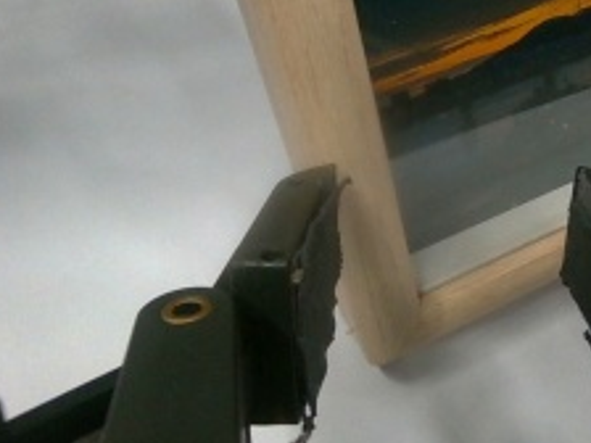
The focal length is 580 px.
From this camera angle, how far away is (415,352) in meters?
0.158

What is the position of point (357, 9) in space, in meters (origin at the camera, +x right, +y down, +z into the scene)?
(0.013, -0.043, 0.113)

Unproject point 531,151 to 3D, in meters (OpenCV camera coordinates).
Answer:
(0.064, -0.019, 0.146)

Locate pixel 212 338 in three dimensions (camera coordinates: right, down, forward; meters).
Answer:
(-0.009, 0.013, 0.068)

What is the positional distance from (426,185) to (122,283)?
3.85 inches

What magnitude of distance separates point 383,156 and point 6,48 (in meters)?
0.209

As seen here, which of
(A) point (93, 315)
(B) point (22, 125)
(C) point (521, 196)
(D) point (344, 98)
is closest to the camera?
(D) point (344, 98)

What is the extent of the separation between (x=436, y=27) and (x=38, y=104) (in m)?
0.169

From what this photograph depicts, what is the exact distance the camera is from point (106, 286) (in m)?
0.185

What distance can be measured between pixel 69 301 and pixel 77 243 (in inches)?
0.79

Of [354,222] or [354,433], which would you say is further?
[354,433]

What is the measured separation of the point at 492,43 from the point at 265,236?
80mm

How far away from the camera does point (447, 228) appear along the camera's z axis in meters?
0.149

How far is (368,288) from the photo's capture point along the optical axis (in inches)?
5.21

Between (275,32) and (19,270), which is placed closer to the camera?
(275,32)

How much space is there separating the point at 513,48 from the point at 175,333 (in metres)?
0.104

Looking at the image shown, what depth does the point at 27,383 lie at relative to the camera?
17.2cm

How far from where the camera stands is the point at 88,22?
257 mm

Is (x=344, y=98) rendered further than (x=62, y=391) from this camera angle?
No

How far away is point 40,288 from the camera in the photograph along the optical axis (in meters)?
0.188

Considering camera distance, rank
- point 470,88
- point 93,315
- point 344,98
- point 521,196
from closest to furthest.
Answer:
1. point 344,98
2. point 470,88
3. point 521,196
4. point 93,315

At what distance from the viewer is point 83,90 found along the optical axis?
0.766ft

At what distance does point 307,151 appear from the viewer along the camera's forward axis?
0.098 m
